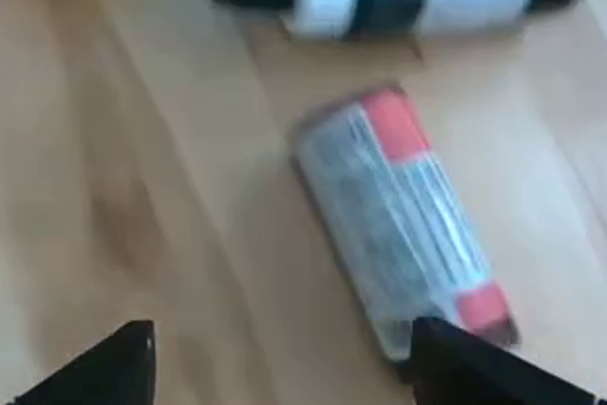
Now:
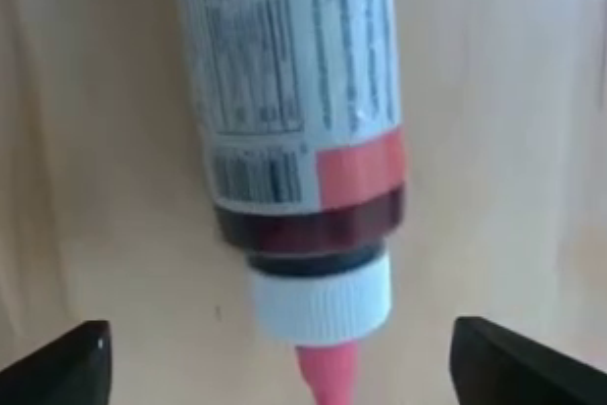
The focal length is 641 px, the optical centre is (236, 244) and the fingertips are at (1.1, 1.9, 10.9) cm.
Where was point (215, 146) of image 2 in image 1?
[383, 316]
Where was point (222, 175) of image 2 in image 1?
[393, 335]
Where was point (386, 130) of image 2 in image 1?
[488, 280]
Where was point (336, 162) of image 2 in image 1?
[465, 300]
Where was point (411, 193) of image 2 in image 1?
[522, 326]
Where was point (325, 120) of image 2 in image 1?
[450, 279]
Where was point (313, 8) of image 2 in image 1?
[423, 220]
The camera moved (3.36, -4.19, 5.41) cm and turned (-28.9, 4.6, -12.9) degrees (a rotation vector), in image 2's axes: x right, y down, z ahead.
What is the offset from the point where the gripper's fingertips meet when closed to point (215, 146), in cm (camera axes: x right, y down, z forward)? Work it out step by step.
In image 1: (383, 316)
Lens distortion: small
Without the rotation = (383, 316) rotated by (28.9, -4.6, 12.9) degrees = (354, 11)
Parallax in x = 354 − 215 = 139 px
Pixels from centre = 354 − 236 = 118 px
Depth = (focal length × move right − pixels from centre × move ahead) ÷ parallax = (641 × 3.36 − 118 × 5.41) ÷ 139 = (2153.76 − 638.38) ÷ 139 = 1515.38 ÷ 139 = 10.9 cm
Right of the camera = (x − centre x) × depth ÷ focal length = (215 − 236) × 10.9 ÷ 641 = -0.4 cm
Down from the camera = (y − centre y) × depth ÷ focal length = (146 − 244) × 10.9 ÷ 641 = -1.7 cm
From the fingertips = (right, down, depth) − fingertips = (-0.4, -1.7, 10.9) − (1.1, 1.9, 10.9) = (-1.5, -3.6, 0.0) cm
Between the fingers? no
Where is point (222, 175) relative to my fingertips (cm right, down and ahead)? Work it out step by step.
In image 1: (393, 335)
Lens distortion: small
Without the rotation = (393, 335) rotated by (28.9, -4.6, 12.9) degrees = (357, 34)
Parallax in y = 34 − 175 = -141 px
Pixels from centre = 34 − 244 = -210 px
Depth = (focal length × move down − pixels from centre × move ahead) ÷ parallax = (641 × (-4.19) − (-210) × 5.41) ÷ (-141) = (-2685.79 − (-1136.1)) ÷ (-141) = -1549.69 ÷ (-141) = 11.0 cm
Right of the camera = (x − centre x) × depth ÷ focal length = (222 − 236) × 11.0 ÷ 641 = -0.2 cm
Down from the camera = (y − centre y) × depth ÷ focal length = (175 − 244) × 11.0 ÷ 641 = -1.2 cm
From the fingertips = (right, down, depth) − fingertips = (-0.2, -1.2, 11.0) − (1.1, 1.9, 10.9) = (-1.3, -3.1, 0.1) cm
Between the fingers? no
